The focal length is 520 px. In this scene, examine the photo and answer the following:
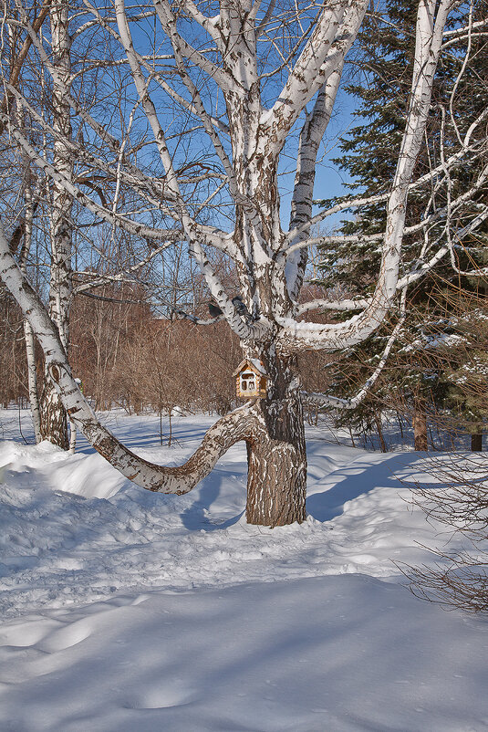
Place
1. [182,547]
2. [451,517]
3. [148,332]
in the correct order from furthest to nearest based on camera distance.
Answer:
[148,332]
[182,547]
[451,517]

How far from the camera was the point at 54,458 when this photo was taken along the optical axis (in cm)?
827

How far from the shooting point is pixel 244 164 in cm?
506

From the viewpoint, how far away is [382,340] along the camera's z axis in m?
9.50

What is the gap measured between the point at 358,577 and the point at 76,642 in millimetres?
1889

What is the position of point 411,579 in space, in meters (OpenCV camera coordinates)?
(1.15, 1.46, 3.56)

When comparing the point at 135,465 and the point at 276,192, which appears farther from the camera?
the point at 276,192

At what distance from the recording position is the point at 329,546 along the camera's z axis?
476 cm

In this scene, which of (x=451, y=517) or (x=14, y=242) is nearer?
(x=451, y=517)

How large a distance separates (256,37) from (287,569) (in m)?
4.84

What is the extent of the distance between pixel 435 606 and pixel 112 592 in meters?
2.13

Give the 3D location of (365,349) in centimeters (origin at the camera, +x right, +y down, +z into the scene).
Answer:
(235, -33, 1002)

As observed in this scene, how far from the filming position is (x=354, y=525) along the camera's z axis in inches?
223

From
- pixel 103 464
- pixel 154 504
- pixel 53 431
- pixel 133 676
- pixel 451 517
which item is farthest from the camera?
pixel 53 431

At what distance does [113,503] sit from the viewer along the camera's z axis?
6.11 metres

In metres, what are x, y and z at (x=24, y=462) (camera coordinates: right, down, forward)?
(-3.44, 1.51, 8.11)

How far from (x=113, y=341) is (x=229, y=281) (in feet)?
60.9

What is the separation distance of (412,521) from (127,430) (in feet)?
31.1

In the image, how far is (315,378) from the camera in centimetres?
1564

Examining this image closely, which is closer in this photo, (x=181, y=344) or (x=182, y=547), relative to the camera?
(x=182, y=547)

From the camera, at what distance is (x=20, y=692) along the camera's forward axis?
2070mm

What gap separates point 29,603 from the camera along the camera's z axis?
11.4ft

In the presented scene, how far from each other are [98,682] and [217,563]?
210cm
